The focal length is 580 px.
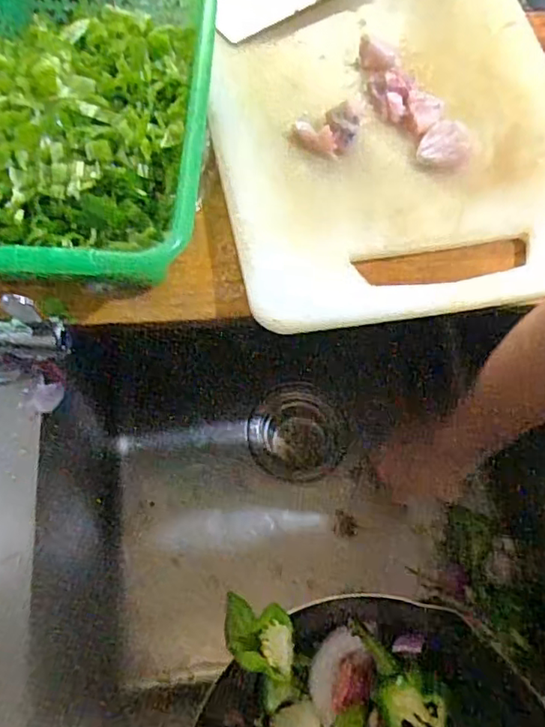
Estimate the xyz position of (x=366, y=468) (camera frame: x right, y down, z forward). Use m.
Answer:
(0.101, 0.115, 0.630)

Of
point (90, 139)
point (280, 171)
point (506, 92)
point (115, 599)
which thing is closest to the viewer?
point (90, 139)

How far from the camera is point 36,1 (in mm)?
460

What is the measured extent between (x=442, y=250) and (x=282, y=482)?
31.3 centimetres

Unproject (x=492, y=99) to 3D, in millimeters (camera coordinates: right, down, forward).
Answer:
(181, -217, 490)

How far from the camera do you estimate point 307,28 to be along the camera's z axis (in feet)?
1.71

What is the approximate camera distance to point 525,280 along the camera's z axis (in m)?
0.43

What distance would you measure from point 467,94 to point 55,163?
33.1 centimetres

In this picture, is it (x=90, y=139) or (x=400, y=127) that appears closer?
(x=90, y=139)

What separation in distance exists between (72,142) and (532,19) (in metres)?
0.43

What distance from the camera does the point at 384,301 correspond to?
412 millimetres

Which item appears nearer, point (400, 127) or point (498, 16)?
point (400, 127)

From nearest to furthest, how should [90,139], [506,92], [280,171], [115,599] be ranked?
[90,139], [280,171], [506,92], [115,599]

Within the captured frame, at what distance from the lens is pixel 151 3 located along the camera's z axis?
0.47m

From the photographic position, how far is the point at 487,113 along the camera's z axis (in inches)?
19.09

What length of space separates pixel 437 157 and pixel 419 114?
39 mm

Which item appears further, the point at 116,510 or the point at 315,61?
the point at 116,510

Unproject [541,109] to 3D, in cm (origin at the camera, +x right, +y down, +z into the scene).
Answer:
(22.4, -21.0, 49.6)

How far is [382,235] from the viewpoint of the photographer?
441 millimetres

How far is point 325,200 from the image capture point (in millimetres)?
445

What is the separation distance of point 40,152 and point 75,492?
344 mm

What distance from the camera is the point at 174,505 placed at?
2.030ft

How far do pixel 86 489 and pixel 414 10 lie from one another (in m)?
0.55
